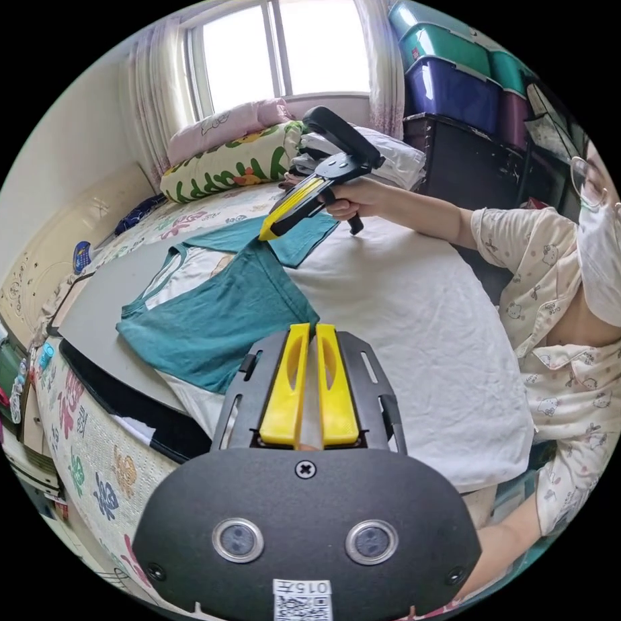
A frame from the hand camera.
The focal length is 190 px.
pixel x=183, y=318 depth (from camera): 39.6 cm
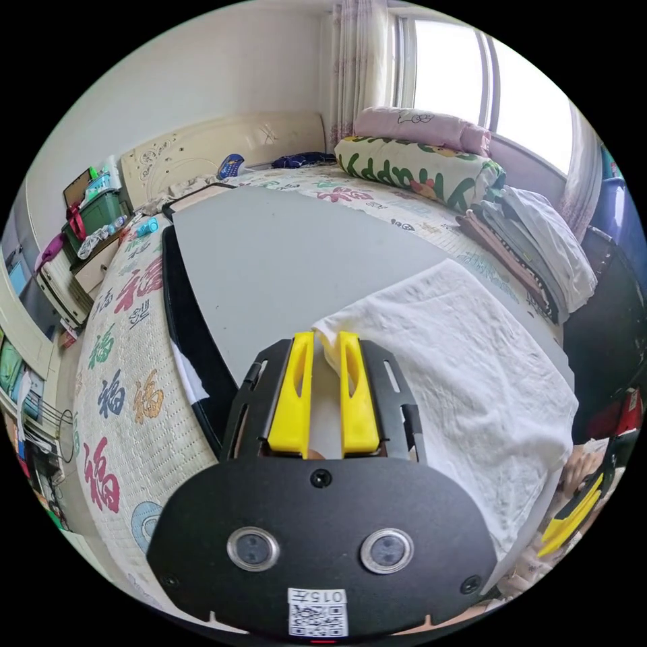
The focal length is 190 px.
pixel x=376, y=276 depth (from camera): 47.6 cm
